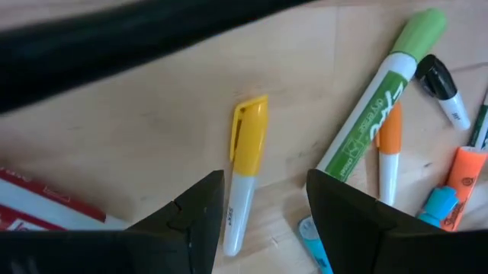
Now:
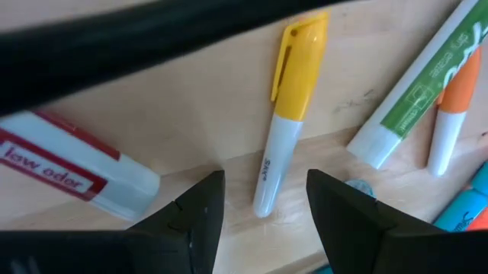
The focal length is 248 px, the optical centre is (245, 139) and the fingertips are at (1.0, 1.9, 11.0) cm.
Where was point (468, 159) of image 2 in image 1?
[416, 188]
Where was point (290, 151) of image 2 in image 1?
[251, 198]
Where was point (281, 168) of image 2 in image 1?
[243, 214]
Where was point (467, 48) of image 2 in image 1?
[383, 109]
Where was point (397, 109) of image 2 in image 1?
[337, 158]
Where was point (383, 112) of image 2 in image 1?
[326, 160]
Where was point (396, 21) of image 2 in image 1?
[328, 89]
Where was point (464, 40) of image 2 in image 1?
[380, 103]
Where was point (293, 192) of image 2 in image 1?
[258, 232]
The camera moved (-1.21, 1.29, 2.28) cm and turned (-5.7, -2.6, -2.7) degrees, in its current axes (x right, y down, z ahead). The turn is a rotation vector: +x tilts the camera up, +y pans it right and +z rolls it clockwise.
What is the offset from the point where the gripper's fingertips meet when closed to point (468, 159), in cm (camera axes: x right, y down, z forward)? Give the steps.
Match in image 1: (416, 188)
Lens distortion: small
With the camera's turn undone = (416, 188) rotated by (5.7, 2.6, 2.7) degrees = (428, 172)
Shift in x = 428 - 468 = -40 px
Pixels from centre = 428 - 245 = 183 px
Depth = (focal length * move right - pixels from centre * move ahead) / shift = (248 * (-1.21) - 183 * 2.28) / (-40) = (-300.08 - 417.24) / (-40) = -717.32 / (-40) = 17.9 cm
Right of the camera ~ 16.3 cm
Down from the camera ~ 1.5 cm
Offset = (right, down, depth) - fingertips = (16.3, 1.5, 17.9) - (1.0, 1.9, 11.0) = (15.3, -0.4, 6.9) cm
Is that point where the fingertips would close? no
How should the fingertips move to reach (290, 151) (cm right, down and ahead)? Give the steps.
Match in image 1: (251, 198)
Lens distortion: small
With the camera's turn undone = (251, 198) rotated by (5.7, 2.6, 2.7) degrees = (260, 173)
Shift in x = 260 - 290 = -30 px
Pixels from centre = 260 - 245 = 15 px
Depth = (focal length * move right - pixels from centre * move ahead) / shift = (248 * (-1.21) - 15 * 2.28) / (-30) = (-300.08 - 34.2) / (-30) = -334.28 / (-30) = 11.1 cm
Right of the camera = (x - centre x) * depth / focal length = (290 - 245) * 11.1 / 248 = 2.0 cm
Down from the camera = (y - centre y) * depth / focal length = (151 - 139) * 11.1 / 248 = 0.5 cm
Offset = (right, down, depth) - fingertips = (2.0, 0.5, 11.1) - (1.0, 1.9, 11.0) = (1.0, -1.4, 0.1) cm
Is that point where the fingertips would close? maybe
